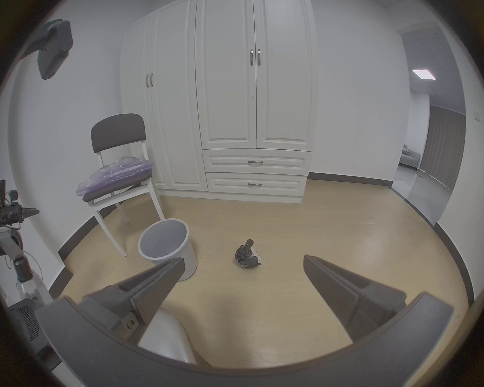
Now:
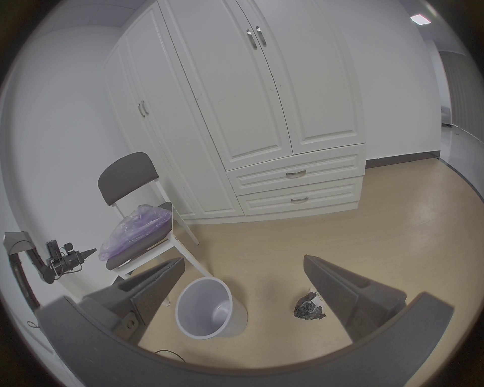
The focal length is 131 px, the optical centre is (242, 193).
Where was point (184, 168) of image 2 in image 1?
[168, 140]
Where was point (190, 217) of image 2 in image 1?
[160, 186]
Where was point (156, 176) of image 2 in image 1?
[144, 138]
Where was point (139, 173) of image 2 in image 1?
[130, 131]
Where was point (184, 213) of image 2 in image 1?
[154, 182]
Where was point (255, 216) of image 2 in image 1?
[217, 193]
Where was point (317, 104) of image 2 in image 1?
[282, 116]
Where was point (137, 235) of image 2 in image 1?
[123, 174]
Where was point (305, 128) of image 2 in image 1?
[269, 131]
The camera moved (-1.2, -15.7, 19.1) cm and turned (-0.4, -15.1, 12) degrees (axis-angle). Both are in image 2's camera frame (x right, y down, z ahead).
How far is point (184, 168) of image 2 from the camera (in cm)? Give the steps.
In image 1: (168, 140)
Lens distortion: too large to triangulate
Estimated depth ~ 85.4 cm
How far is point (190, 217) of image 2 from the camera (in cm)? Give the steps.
In image 1: (160, 186)
Lens distortion: too large to triangulate
Estimated depth ~ 114.4 cm
